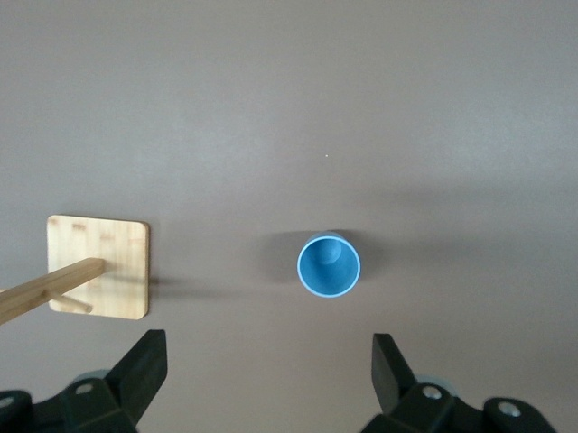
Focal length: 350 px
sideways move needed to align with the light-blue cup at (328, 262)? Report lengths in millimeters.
right by 66 millimeters
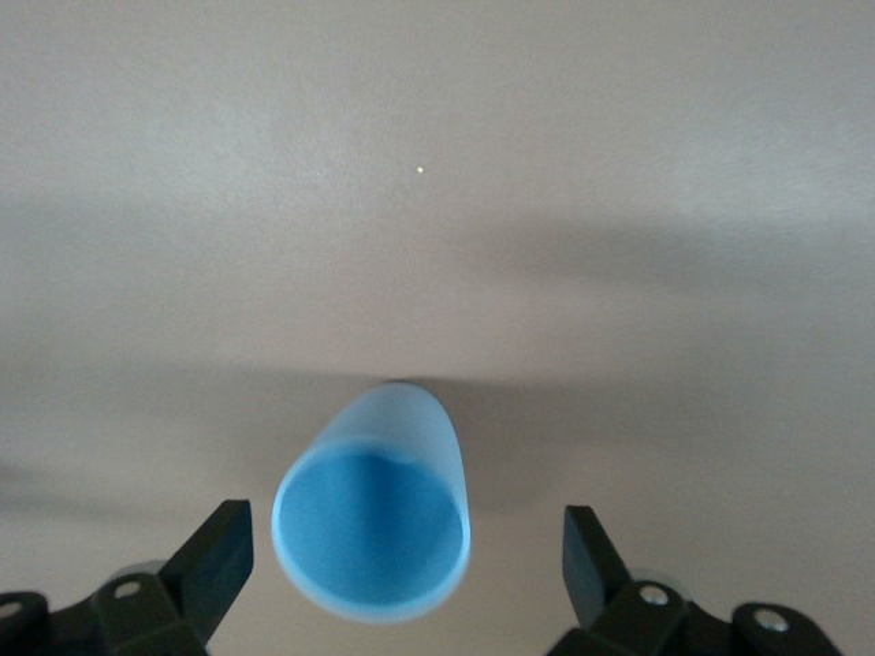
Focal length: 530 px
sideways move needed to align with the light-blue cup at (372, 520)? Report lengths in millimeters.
left by 25 millimeters
